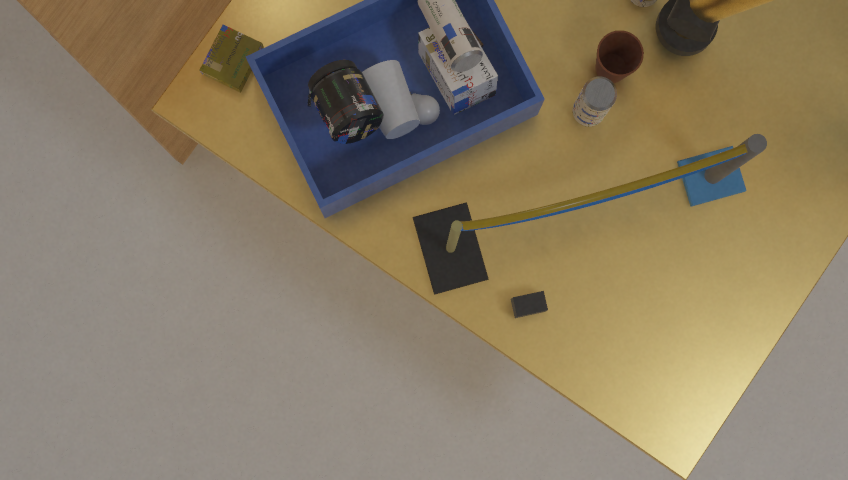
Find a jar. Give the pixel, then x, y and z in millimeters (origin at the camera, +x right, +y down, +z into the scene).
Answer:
[345,102], at (-116, -203, 2056)

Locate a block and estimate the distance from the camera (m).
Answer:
[529,304], 2.157 m

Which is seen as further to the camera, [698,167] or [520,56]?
[520,56]

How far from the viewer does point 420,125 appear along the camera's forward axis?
223.0cm

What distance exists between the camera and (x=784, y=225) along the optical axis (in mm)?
2221

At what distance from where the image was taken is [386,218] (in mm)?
2216

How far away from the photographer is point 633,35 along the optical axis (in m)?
2.154

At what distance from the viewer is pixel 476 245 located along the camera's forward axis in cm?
219.7

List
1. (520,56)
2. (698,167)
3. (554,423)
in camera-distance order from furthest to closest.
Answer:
(554,423)
(520,56)
(698,167)

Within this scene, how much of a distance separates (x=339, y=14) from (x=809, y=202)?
805 millimetres

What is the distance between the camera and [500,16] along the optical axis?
213.1 centimetres

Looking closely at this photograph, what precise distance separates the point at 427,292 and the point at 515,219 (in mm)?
263

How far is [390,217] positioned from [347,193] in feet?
0.450

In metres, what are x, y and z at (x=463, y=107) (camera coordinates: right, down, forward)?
(0.062, -0.208, 2.181)

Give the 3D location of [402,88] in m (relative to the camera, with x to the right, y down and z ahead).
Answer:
(-0.033, -0.233, 2.138)

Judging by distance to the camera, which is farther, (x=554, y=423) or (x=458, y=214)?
(x=554, y=423)

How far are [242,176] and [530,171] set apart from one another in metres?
0.986

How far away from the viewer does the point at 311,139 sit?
2225mm

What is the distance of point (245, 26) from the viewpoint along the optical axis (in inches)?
88.49
